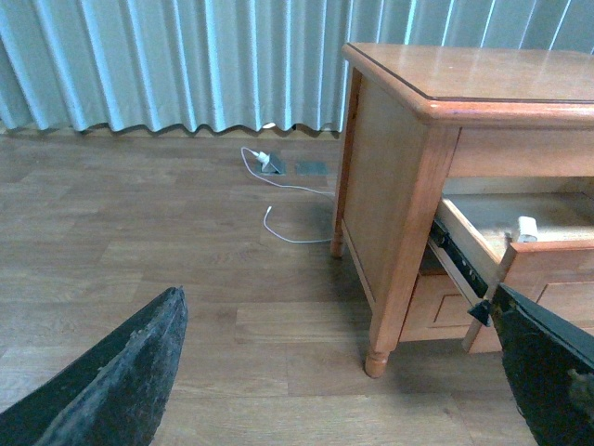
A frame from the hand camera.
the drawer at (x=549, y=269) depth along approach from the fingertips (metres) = 0.20
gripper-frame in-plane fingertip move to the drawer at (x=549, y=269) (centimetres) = right: 23 and down: 14
